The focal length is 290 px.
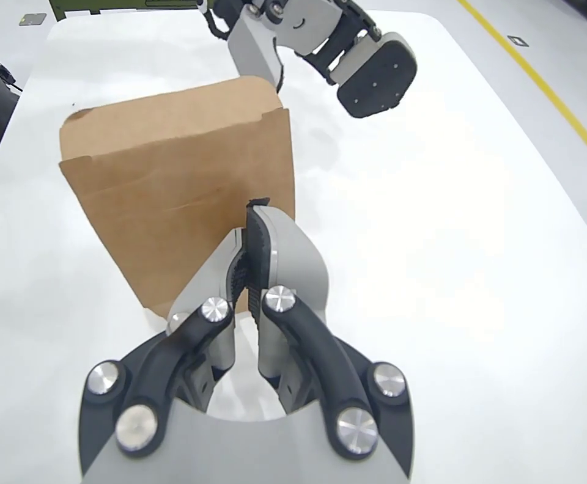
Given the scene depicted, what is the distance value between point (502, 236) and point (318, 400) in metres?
0.300

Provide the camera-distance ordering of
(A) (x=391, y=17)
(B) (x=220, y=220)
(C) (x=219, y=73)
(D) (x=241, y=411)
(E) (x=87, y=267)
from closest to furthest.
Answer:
(B) (x=220, y=220) < (D) (x=241, y=411) < (E) (x=87, y=267) < (C) (x=219, y=73) < (A) (x=391, y=17)

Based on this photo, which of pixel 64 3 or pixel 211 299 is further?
pixel 64 3

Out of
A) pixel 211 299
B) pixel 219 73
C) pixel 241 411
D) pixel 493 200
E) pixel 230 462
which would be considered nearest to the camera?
pixel 230 462

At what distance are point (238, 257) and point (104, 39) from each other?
0.445 m

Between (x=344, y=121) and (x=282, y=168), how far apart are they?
25.0 cm

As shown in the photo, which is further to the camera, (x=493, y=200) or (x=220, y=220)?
(x=493, y=200)

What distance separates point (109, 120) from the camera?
9.1 cm

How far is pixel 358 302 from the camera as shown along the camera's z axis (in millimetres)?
245

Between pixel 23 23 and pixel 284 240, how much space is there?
2.103m

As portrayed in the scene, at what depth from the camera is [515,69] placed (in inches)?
69.54

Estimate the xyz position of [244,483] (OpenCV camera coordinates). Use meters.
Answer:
(-0.009, 0.045, 0.054)

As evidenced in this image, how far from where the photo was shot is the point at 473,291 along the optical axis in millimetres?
265

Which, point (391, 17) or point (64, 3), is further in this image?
point (64, 3)

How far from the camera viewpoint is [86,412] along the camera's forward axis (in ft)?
0.192

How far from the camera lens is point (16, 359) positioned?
0.185 metres

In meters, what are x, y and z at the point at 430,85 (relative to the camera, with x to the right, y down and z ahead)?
(0.172, -0.200, 0.382)

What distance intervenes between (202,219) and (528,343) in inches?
11.01

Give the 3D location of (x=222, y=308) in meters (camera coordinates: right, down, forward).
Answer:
(-0.020, 0.018, 0.078)

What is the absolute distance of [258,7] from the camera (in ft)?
0.539

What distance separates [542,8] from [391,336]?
11.521ft

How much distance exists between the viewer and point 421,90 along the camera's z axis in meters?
0.376

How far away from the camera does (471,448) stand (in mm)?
214
